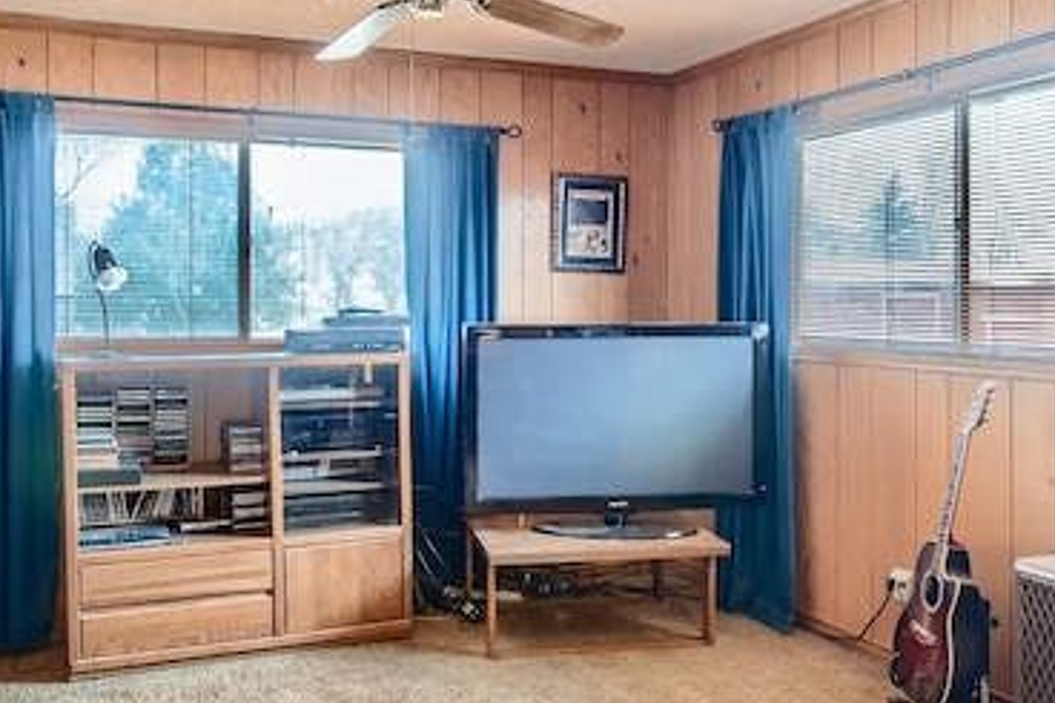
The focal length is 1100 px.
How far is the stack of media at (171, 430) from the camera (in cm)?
434.4
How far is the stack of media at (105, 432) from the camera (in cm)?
409.8
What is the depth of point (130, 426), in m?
4.285
